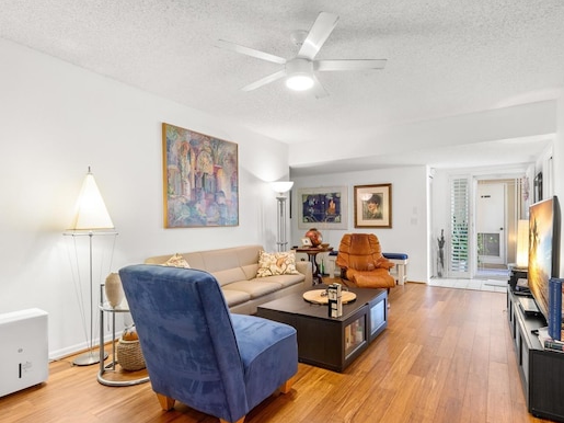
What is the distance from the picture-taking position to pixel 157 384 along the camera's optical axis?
202 cm

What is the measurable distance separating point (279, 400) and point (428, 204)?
16.2 ft

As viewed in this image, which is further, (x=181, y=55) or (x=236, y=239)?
(x=236, y=239)

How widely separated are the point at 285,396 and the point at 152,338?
3.15 ft

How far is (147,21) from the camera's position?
2.41 meters

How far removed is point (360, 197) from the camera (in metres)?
6.47

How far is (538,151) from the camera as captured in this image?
4613 mm

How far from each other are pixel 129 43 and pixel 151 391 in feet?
8.69

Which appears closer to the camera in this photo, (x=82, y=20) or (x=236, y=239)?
(x=82, y=20)

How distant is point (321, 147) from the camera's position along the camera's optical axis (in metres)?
5.63

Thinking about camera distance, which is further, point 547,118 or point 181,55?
point 547,118

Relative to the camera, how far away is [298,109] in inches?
166

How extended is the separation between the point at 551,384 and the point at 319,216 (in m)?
5.33

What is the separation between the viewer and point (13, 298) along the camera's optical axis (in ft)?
8.78

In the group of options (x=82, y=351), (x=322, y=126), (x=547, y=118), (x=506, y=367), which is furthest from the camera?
(x=322, y=126)

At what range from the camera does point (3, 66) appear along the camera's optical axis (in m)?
2.68

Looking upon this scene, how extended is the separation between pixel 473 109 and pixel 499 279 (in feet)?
11.3

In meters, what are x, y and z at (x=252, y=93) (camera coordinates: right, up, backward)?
(-0.32, 1.32, -3.74)

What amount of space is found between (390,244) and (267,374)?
4724 millimetres

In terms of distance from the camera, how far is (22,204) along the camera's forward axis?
2.73 metres

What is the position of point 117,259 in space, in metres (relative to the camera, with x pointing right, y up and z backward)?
(-1.65, -0.48, -3.39)

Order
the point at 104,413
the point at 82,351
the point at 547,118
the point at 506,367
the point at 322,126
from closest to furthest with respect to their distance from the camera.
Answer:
the point at 104,413 < the point at 506,367 < the point at 82,351 < the point at 547,118 < the point at 322,126

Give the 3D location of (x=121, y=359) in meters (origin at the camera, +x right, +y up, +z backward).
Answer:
(-1.27, -1.18, -2.64)
